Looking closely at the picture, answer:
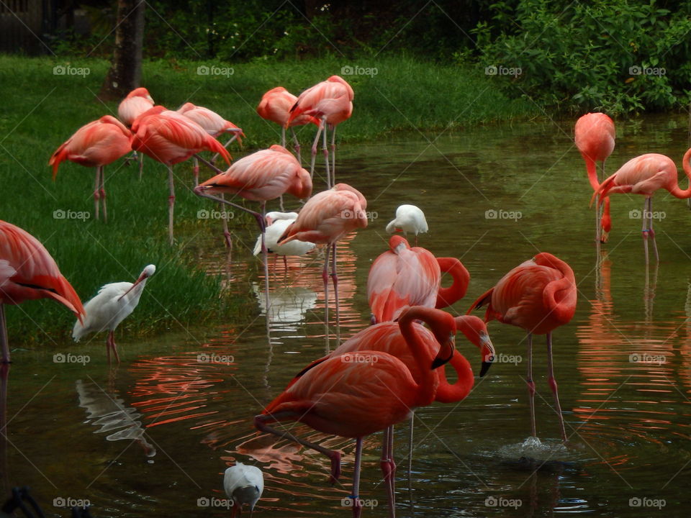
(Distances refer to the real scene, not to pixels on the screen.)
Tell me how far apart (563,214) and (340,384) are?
11.6m

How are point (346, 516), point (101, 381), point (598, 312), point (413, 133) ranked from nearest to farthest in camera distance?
point (346, 516), point (101, 381), point (598, 312), point (413, 133)

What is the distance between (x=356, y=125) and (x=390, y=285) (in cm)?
2091

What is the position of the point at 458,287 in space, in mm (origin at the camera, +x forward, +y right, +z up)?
(9711, 544, -137)

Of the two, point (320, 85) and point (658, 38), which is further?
point (658, 38)

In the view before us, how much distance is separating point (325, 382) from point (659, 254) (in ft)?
28.8

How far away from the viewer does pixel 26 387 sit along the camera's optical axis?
10.1 metres

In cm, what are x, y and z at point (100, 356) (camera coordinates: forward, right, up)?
(1127, -137, -54)

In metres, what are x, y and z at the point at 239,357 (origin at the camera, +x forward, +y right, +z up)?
(11.09, -0.58, -0.54)

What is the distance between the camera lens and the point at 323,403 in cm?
717

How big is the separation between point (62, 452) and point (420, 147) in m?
19.3

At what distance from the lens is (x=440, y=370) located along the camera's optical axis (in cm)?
763

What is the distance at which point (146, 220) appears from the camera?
17469mm

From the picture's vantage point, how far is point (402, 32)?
47.9 meters

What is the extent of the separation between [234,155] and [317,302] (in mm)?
12753

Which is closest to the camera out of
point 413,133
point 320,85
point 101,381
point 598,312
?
point 101,381

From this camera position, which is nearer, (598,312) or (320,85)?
(598,312)

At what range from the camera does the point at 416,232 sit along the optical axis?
623 inches

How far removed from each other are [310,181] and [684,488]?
26.3ft

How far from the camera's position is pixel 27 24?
48250 millimetres

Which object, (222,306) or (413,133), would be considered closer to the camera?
(222,306)

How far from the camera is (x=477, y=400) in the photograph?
9.54m

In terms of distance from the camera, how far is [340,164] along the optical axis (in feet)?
81.5
